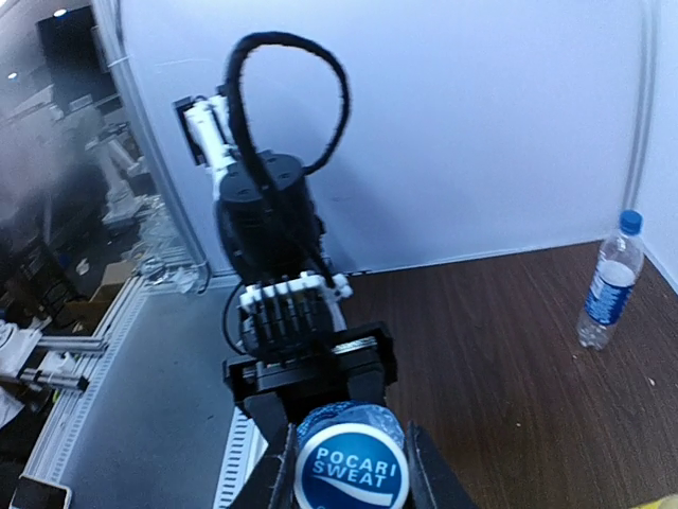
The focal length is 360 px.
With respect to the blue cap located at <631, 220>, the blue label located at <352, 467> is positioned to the left in the frame.
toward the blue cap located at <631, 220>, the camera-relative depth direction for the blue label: farther
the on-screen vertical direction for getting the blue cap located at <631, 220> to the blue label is down
